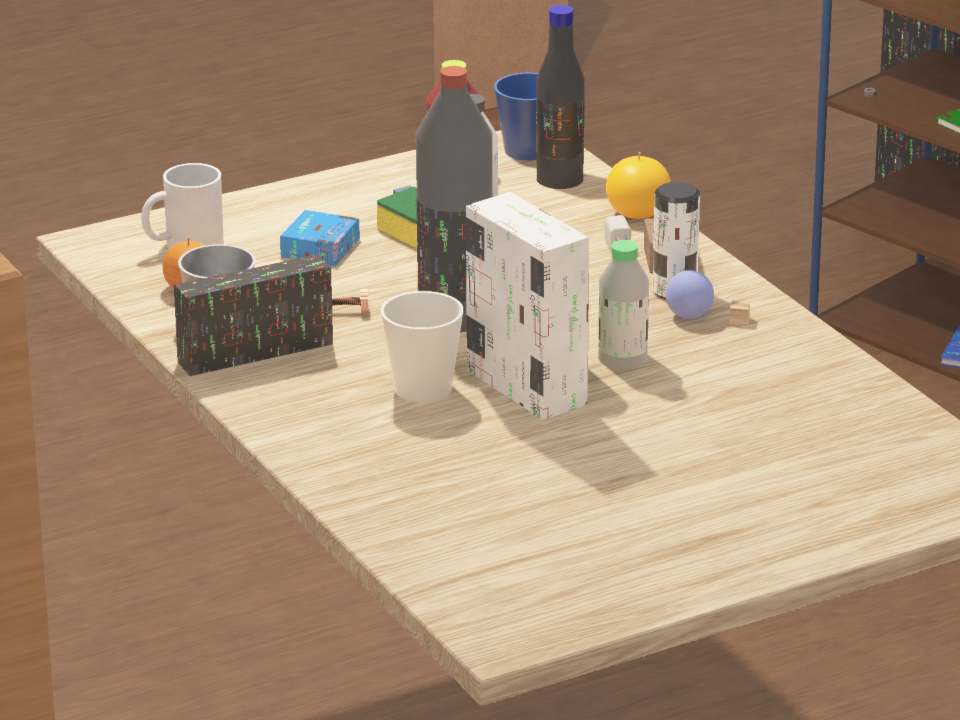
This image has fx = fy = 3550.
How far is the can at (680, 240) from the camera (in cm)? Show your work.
Physical span ≈ 5.2 cm
Edge pixels: (654, 240), (698, 241)
Span in pixels = √((698 - 654)² + (241 - 240)²) = 44 px
Depth = focal length × physical span / span in pixels = 3550 × 5.2 / 44 = 419.5 cm
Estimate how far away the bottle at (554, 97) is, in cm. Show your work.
Physical span ≈ 5.9 cm
Edge pixels: (537, 97), (584, 97)
Span in pixels = 584 - 537 = 47 px
Depth = focal length × physical span / span in pixels = 3550 × 5.9 / 47 = 445.6 cm
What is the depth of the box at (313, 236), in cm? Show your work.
Physical span ≈ 8.8 cm
Edge pixels: (284, 231), (355, 243)
Span in pixels = √((355 - 284)² + (243 - 231)²) = 72 px
Depth = focal length × physical span / span in pixels = 3550 × 8.8 / 72 = 433.9 cm
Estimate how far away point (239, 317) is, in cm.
403.1
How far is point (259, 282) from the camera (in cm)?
402.3
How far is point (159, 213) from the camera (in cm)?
441.4
